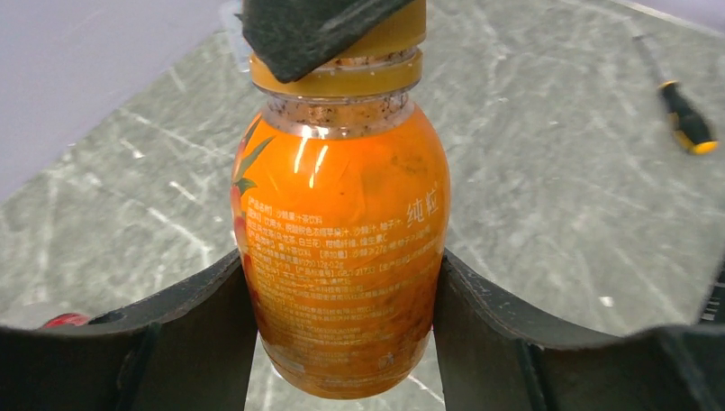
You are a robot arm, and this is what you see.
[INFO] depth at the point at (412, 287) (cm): 11
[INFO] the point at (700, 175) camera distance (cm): 43
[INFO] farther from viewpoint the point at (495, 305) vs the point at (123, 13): point at (123, 13)
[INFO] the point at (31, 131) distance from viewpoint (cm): 47
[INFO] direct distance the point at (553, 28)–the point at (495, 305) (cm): 58
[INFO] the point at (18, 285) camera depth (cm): 43
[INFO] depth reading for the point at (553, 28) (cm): 54
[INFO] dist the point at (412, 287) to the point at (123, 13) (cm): 56
